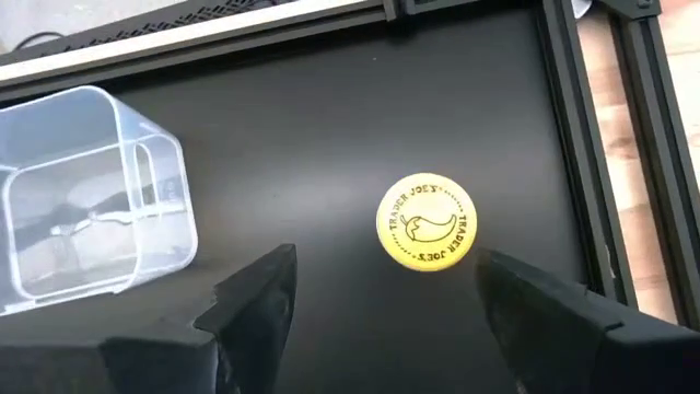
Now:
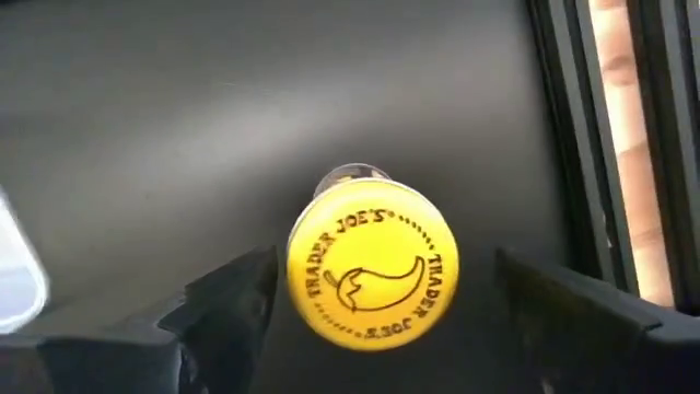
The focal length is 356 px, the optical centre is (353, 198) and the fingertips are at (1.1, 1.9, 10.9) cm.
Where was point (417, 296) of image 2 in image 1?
[450, 237]
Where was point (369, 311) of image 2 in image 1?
[421, 242]
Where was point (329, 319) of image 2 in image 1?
[399, 244]
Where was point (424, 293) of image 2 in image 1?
[455, 237]
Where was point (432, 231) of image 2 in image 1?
[462, 201]
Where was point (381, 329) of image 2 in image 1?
[427, 255]
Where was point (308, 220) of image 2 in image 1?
[394, 190]
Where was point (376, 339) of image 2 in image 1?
[423, 261]
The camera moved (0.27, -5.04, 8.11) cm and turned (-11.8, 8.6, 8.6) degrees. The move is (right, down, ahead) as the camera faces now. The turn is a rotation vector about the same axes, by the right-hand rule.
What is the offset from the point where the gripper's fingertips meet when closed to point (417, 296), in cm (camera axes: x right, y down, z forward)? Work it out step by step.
Match in image 1: (450, 237)
Lens distortion: small
With the camera's turn undone = (450, 237) rotated by (11.8, -8.6, -8.6) degrees = (394, 153)
Parallax in y = 153 - 296 = -143 px
Pixels from centre = 153 - 198 = -45 px
Depth = (focal length * move down - pixels from centre * move ahead) / parallax = (356 * (-5.04) - (-45) * 8.11) / (-143) = (-1794.24 - (-364.95)) / (-143) = -1429.29 / (-143) = 10.0 cm
Right of the camera = (x - centre x) * depth / focal length = (417 - 353) * 10.0 / 356 = 1.8 cm
Down from the camera = (y - centre y) * depth / focal length = (296 - 198) * 10.0 / 356 = 2.8 cm
From the fingertips = (right, down, depth) - fingertips = (1.8, 2.8, 10.0) - (1.1, 1.9, 10.9) = (0.7, 0.9, -0.9) cm
Is that point where the fingertips would close? yes
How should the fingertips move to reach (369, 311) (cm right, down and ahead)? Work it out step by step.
Match in image 1: (421, 242)
Lens distortion: small
With the camera's turn undone = (421, 242) rotated by (11.8, -8.6, -8.6) degrees = (367, 162)
Parallax in y = 162 - 311 = -149 px
Pixels from centre = 162 - 198 = -36 px
Depth = (focal length * move down - pixels from centre * move ahead) / parallax = (356 * (-5.04) - (-36) * 8.11) / (-149) = (-1794.24 - (-291.96)) / (-149) = -1502.28 / (-149) = 10.1 cm
Right of the camera = (x - centre x) * depth / focal length = (369 - 353) * 10.1 / 356 = 0.5 cm
Down from the camera = (y - centre y) * depth / focal length = (311 - 198) * 10.1 / 356 = 3.2 cm
From the fingertips = (right, down, depth) - fingertips = (0.5, 3.2, 10.1) - (1.1, 1.9, 10.9) = (-0.6, 1.3, -0.8) cm
Is that point where the fingertips would close? yes
